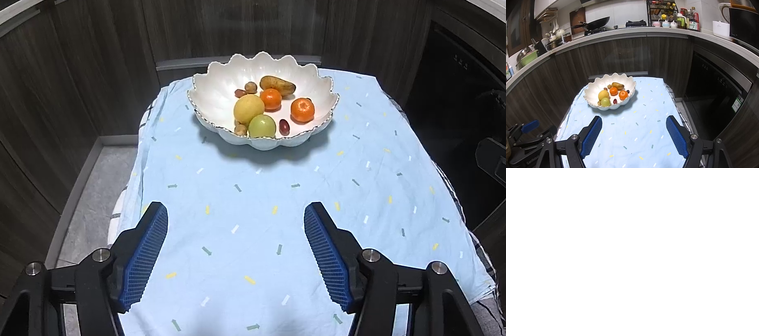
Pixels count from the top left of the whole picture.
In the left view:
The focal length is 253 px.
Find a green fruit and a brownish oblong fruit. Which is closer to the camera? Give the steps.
Green fruit: at (262, 126), depth ≈ 41.9 cm
Brownish oblong fruit: at (278, 85), depth ≈ 50.4 cm
Comparison: 41.9 < 50.4
Answer: green fruit
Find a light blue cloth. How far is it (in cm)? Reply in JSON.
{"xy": [259, 222], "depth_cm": 33.7}
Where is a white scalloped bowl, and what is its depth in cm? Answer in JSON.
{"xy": [216, 92], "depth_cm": 53.0}
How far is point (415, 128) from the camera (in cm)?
81.5
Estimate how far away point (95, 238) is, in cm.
81.0
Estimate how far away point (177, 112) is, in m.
0.519
